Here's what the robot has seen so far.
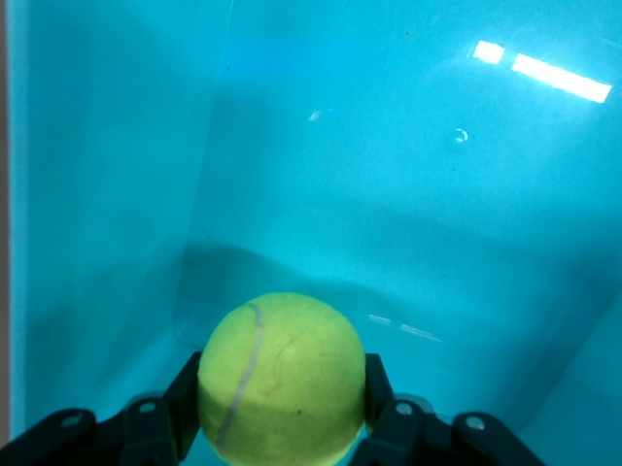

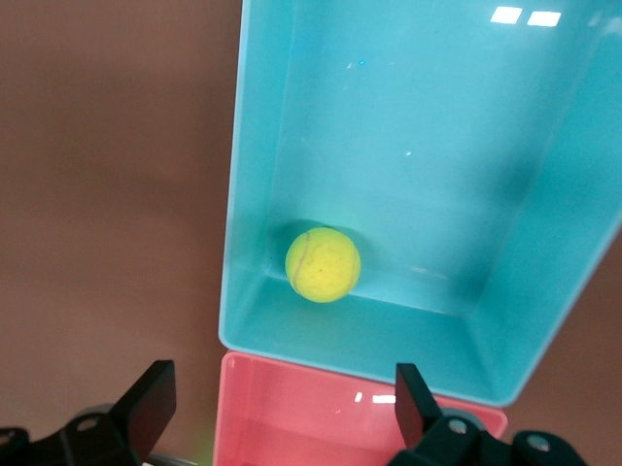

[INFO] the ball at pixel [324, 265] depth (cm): 31
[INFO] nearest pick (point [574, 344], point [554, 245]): point [554, 245]
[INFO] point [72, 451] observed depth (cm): 10
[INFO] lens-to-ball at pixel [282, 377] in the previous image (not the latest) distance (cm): 13
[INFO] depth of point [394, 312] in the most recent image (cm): 37
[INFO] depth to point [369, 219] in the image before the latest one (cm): 19
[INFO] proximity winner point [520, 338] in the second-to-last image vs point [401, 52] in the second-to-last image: point [401, 52] in the second-to-last image
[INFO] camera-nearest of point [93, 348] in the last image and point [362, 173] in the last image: point [362, 173] in the last image
